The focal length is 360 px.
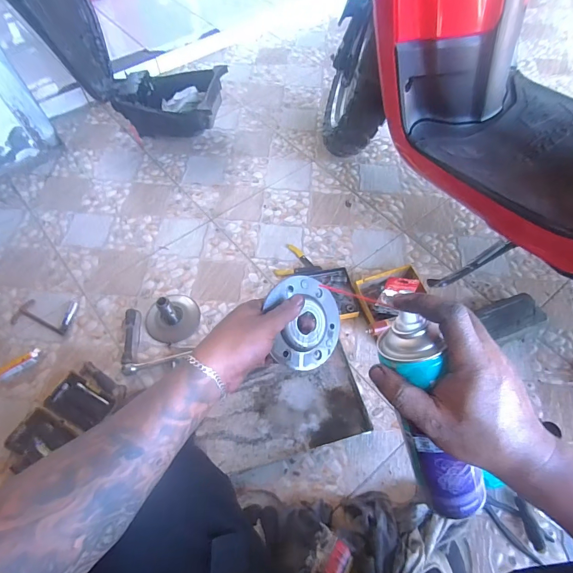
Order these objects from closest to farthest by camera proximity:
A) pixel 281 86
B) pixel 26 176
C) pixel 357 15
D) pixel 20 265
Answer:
1. pixel 357 15
2. pixel 20 265
3. pixel 26 176
4. pixel 281 86

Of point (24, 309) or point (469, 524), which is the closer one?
point (469, 524)

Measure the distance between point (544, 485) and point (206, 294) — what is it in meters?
0.84

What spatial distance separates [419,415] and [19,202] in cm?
135.7

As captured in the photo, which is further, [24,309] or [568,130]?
[24,309]

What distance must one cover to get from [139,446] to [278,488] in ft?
1.68

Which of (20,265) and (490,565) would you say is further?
(20,265)

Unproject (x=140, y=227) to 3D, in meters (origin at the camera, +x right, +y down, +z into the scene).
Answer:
(-0.435, -0.170, 1.128)

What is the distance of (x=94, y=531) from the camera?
0.863 feet

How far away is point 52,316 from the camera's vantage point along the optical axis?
0.94 metres

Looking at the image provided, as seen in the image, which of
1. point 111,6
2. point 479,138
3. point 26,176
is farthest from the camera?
point 111,6

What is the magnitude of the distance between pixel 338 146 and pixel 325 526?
3.103ft

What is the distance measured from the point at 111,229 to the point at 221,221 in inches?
12.76

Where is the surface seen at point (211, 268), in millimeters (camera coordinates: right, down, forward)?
(-205, -46, 1025)

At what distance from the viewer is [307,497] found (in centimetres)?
69.5

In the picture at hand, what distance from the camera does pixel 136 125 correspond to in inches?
51.77

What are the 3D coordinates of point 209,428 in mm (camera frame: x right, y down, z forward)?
(-168, 313, 778)

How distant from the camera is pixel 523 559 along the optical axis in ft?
2.04

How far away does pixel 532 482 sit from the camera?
0.767 feet

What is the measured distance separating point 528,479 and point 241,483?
23.58 inches

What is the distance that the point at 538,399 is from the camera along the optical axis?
80.9 centimetres

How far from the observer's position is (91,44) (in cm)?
121.1

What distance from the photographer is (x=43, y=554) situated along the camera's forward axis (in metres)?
0.24
